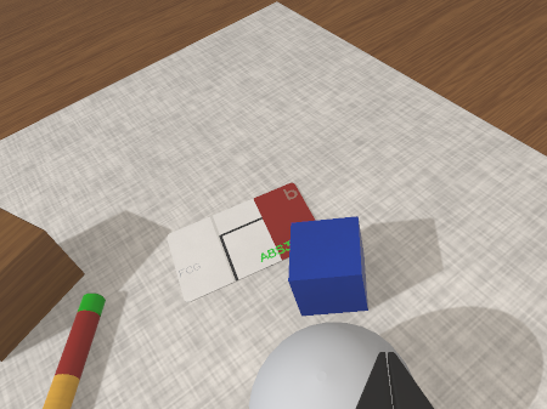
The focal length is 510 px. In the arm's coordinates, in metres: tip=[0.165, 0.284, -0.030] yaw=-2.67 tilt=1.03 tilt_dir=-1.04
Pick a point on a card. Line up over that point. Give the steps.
Card: pixel (236, 242)
Where the gripper would land if it went straight down: (393, 406)
Gap right in the image ~ -0.087 m
Gap up in the image ~ 0.117 m
Image right, in the arm's axes = (cos(yaw), sin(yaw)) = (cos(-2.67), sin(-2.67)) = (-0.891, -0.454)
Image up, in the arm's axes = (-sin(yaw), cos(yaw)) = (0.454, -0.891)
Move = gap right * image right + gap up * image up = -0.087 * (-0.891, -0.454) + 0.117 * (0.454, -0.891) = (0.131, -0.065) m
New position = tip + move = (0.165, 0.284) + (0.131, -0.065) = (0.296, 0.219) m
Length of the move = sqrt(0.131**2 + (-0.065)**2) = 0.146 m
Lined up before moving (within 0.02 m)? 0.146 >= 0.02, so no
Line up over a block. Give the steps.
Block: pixel (327, 266)
Where the gripper would land if it went straight down: (393, 406)
Gap right in the image ~ -0.027 m
Gap up in the image ~ 0.073 m
Image right, in the arm's axes = (cos(yaw), sin(yaw)) = (cos(-2.67), sin(-2.67)) = (-0.891, -0.454)
Image up, in the arm's axes = (-sin(yaw), cos(yaw)) = (0.454, -0.891)
Move = gap right * image right + gap up * image up = -0.027 * (-0.891, -0.454) + 0.073 * (0.454, -0.891) = (0.057, -0.053) m
New position = tip + move = (0.165, 0.284) + (0.057, -0.053) = (0.222, 0.231) m
Length of the move = sqrt(0.057**2 + (-0.053)**2) = 0.078 m
Lined up before moving (within 0.02 m)? 0.078 >= 0.02, so no
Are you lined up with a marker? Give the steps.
Marker: pixel (75, 353)
Where the gripper would land if it went straight down: (393, 406)
Gap right in the image ~ -0.159 m
Gap up in the image ~ 0.047 m
Image right, in the arm's axes = (cos(yaw), sin(yaw)) = (cos(-2.67), sin(-2.67)) = (-0.891, -0.454)
Image up, in the arm's axes = (-sin(yaw), cos(yaw)) = (0.454, -0.891)
Move = gap right * image right + gap up * image up = -0.159 * (-0.891, -0.454) + 0.047 * (0.454, -0.891) = (0.163, 0.030) m
New position = tip + move = (0.165, 0.284) + (0.163, 0.030) = (0.328, 0.314) m
Length of the move = sqrt(0.163**2 + 0.030**2) = 0.166 m
Lined up (within 0.02 m)? 0.166 >= 0.02, so no
